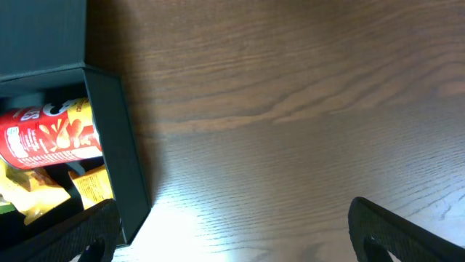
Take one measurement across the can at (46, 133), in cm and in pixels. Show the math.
Physical span ~ 5.4 cm
Opposite edges: (42, 106), (52, 163)
Apparent span = sqrt((52 - 42)**2 + (163 - 106)**2) = 58 px
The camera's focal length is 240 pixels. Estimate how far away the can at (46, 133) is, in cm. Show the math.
Distance = focal length * physical span / apparent span = 240 * 5.4 / 58 = 22.3 cm
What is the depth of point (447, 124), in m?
0.330
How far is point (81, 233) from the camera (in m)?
0.073
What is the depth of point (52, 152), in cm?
21.3
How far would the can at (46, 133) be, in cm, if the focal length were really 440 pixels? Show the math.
Distance = focal length * physical span / apparent span = 440 * 5.4 / 58 = 41.0 cm
